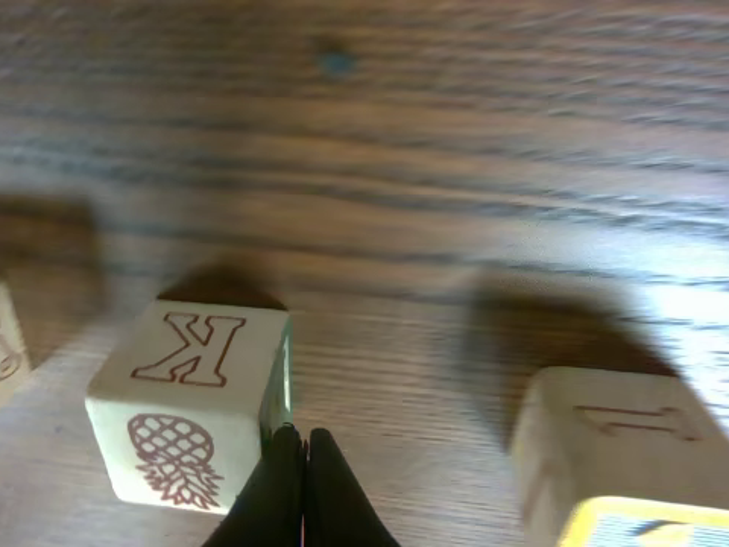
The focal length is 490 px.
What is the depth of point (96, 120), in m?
0.089
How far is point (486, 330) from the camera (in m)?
0.099
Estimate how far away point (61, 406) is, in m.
0.130
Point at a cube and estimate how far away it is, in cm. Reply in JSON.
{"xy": [189, 397], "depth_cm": 8.4}
